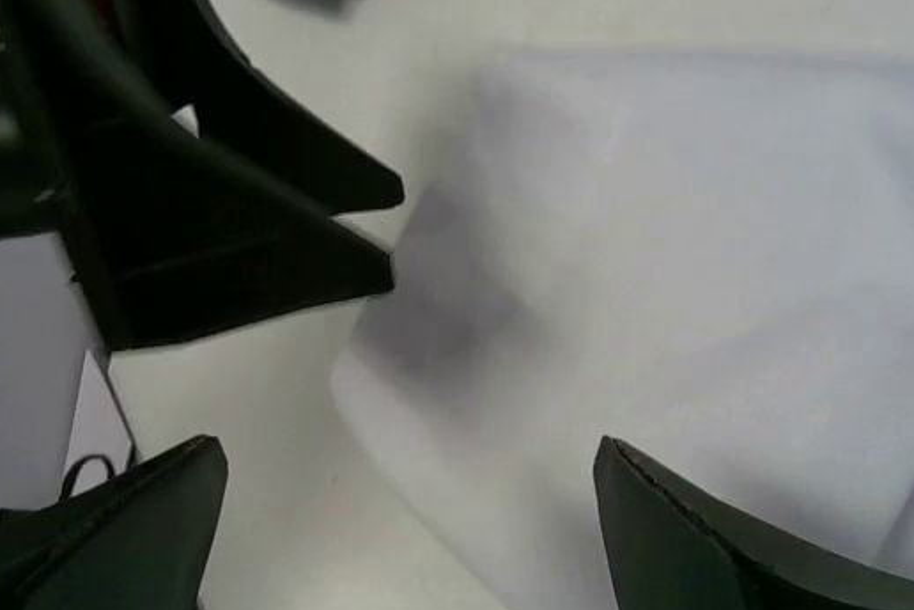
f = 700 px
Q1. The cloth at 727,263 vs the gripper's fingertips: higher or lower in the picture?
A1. Higher.

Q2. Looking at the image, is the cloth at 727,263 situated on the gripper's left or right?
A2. Right.

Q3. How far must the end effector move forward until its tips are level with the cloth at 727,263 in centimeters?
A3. Approx. 10.3cm.

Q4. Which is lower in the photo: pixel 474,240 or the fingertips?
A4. The fingertips.

